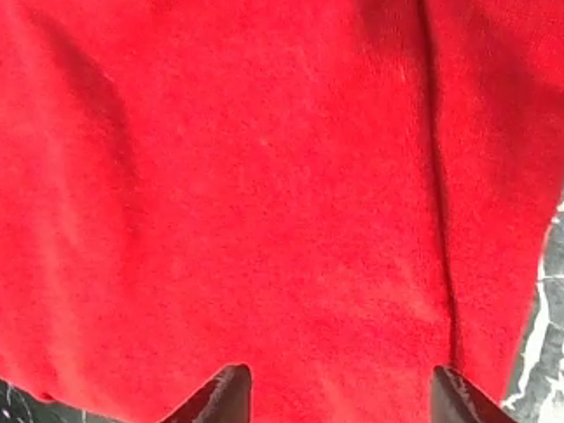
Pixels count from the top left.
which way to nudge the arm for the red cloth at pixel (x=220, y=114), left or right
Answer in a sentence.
With respect to the fingers, the red cloth at pixel (x=220, y=114) is located on the left.
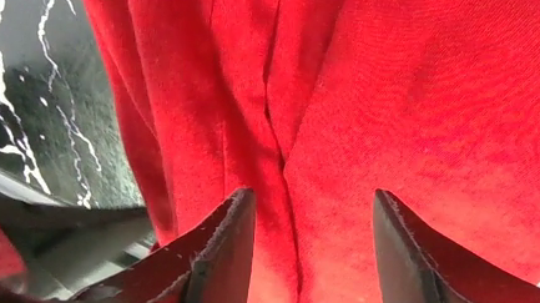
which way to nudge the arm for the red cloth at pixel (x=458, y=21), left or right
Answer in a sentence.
With respect to the fingers, the red cloth at pixel (x=458, y=21) is located on the right.
